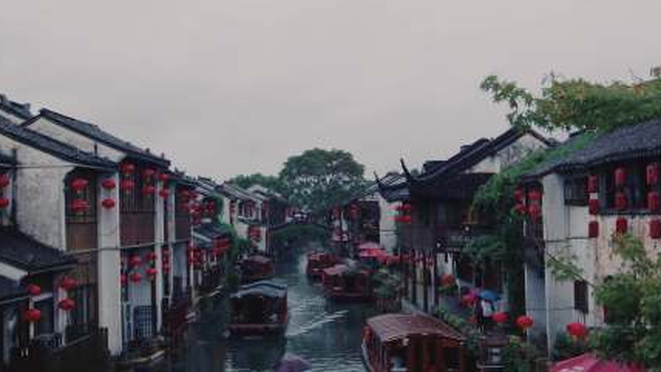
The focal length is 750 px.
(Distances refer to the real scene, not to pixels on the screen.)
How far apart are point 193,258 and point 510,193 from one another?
55.1 feet

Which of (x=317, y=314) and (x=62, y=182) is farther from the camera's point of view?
(x=317, y=314)

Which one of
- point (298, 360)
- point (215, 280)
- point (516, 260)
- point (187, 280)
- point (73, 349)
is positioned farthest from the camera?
point (215, 280)

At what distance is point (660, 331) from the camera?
20.9 feet

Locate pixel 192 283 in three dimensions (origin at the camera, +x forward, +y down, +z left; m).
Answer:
(40.17, 5.28, 7.50)

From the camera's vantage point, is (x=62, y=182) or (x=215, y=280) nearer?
(x=62, y=182)

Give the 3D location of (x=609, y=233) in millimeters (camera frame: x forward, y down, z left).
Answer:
(20468, 1295, -7485)

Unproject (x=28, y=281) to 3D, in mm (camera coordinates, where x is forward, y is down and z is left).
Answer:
(18504, 2416, 7617)

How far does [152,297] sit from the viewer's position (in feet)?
97.3

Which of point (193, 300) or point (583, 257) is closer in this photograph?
point (583, 257)

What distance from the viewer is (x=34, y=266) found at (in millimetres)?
17506

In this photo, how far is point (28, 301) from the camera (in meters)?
18.0

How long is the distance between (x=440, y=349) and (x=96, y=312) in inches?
432

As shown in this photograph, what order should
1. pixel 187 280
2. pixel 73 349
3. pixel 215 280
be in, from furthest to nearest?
pixel 215 280 → pixel 187 280 → pixel 73 349

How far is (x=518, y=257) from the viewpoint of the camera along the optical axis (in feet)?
94.9

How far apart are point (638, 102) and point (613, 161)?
11991mm

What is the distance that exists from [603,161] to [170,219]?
19633 millimetres

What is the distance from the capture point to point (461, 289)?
39.6m

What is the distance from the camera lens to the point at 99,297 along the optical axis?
23.7m

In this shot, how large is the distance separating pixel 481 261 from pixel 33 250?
57.9ft

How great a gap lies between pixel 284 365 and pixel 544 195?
9.98m

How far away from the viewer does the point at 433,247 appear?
110 ft

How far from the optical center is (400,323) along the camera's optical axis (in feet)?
82.0
